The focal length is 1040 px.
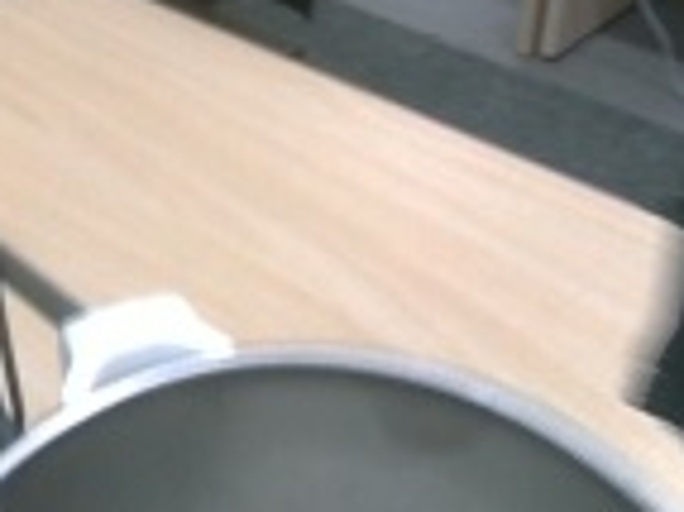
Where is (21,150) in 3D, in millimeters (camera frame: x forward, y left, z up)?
(420, 134, 43)

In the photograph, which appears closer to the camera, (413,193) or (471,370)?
(471,370)

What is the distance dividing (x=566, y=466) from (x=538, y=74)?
5.546 ft

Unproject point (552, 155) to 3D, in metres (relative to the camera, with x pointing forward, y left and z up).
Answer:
(1.598, -0.300, 0.151)

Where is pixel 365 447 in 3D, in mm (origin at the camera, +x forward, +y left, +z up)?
(142, -2, -25)

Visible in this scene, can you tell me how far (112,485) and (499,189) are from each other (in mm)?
302

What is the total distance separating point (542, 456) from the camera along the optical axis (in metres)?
0.133

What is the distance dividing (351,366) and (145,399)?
0.027 metres

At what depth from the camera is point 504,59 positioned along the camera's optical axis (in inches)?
70.70

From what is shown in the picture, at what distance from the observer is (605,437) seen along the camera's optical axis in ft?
1.076

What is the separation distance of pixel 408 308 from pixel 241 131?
121 millimetres

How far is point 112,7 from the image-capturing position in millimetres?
520

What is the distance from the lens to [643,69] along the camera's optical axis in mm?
1788

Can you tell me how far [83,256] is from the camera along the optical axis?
37.3cm

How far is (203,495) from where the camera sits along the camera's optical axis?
141 millimetres

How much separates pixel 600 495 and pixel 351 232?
0.267 m

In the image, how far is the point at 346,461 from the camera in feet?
0.469

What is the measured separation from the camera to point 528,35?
5.828 ft

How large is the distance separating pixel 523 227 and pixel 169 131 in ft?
0.486
